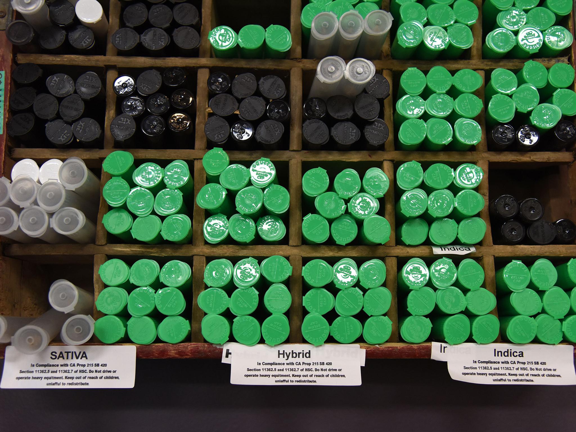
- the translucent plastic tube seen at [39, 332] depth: 28 cm
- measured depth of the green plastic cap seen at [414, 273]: 29 cm
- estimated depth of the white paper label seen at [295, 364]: 28 cm
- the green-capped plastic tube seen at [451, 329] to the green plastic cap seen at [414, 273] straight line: 4 cm
